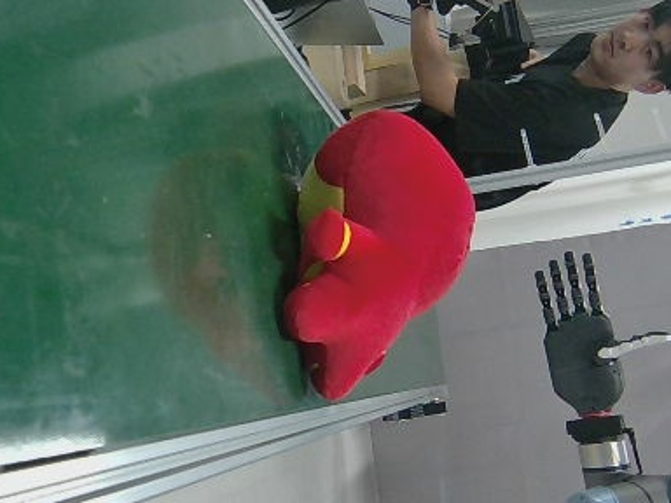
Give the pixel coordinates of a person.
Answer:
[539, 91]

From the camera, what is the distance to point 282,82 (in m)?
0.567

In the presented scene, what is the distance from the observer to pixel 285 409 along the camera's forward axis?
444mm

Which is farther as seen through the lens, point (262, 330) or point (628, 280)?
point (628, 280)

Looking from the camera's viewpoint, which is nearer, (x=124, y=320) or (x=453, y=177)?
(x=124, y=320)

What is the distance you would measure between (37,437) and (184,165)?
0.535ft

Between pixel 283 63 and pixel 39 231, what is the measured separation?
0.391 m

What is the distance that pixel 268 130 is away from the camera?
1.647 feet

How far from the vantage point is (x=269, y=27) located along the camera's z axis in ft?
1.832

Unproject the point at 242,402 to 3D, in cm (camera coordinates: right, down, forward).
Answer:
(-4.3, 7.0, 37.1)

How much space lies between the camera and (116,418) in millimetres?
250

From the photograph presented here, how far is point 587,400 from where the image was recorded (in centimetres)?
132.5

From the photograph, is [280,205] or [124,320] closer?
[124,320]

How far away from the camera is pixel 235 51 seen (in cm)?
45.7

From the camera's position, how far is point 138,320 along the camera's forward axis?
276 mm

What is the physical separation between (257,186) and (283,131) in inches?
3.91

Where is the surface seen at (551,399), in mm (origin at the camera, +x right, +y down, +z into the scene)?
(433, 299, 1672)

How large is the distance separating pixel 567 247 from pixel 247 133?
4.467ft
